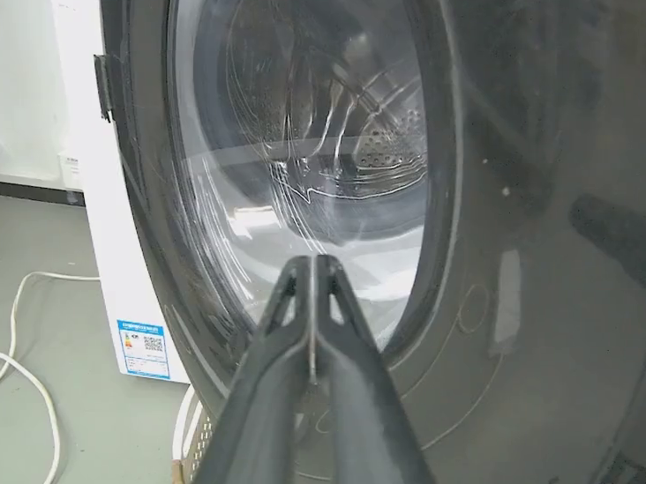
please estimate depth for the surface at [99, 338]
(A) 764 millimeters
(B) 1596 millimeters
(A)
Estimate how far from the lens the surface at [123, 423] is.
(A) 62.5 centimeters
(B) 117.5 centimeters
(A)
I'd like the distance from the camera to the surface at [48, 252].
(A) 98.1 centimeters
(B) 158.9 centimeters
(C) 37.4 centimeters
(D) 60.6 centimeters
(A)
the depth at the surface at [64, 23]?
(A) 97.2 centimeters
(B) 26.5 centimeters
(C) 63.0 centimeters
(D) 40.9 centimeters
(D)
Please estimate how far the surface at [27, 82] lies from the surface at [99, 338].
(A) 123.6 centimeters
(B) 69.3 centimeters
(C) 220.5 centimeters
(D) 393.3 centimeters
(B)
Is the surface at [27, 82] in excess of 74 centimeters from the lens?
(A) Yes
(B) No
(A)
